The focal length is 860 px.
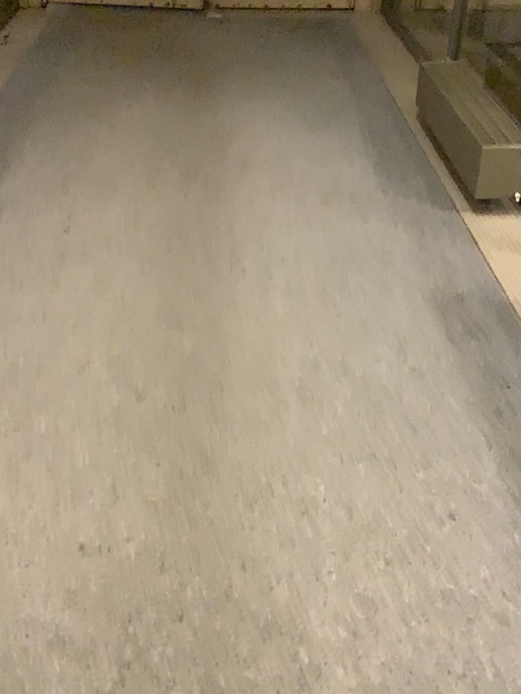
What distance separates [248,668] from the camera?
1.63m

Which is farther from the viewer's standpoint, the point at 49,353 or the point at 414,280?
the point at 414,280

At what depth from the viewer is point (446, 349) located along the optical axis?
2560 millimetres

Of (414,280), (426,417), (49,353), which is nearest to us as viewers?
(426,417)

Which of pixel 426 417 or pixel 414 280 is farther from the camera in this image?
pixel 414 280

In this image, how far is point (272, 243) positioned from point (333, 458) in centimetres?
119

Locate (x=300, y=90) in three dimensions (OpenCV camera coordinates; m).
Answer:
(0.22, -1.42, 4.70)

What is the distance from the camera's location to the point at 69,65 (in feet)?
16.2

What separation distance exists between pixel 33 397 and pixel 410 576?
1109 mm

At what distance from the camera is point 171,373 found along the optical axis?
2.43m

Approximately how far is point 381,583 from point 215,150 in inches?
101

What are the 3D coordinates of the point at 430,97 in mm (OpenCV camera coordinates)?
(804, -1177, 4031)

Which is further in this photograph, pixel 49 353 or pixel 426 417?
pixel 49 353

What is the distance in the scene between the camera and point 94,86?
182 inches

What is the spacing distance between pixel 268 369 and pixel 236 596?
0.82 metres

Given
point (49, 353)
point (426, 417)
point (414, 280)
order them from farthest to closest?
point (414, 280) → point (49, 353) → point (426, 417)

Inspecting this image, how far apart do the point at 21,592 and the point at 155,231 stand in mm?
1697

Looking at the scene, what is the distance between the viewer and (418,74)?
4686mm

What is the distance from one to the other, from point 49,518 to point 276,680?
2.14 feet

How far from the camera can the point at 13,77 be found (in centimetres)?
470

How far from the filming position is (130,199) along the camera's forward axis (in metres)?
3.43

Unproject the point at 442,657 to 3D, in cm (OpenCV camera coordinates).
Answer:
(35, 60, 166)

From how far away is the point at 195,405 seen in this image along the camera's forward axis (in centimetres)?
230
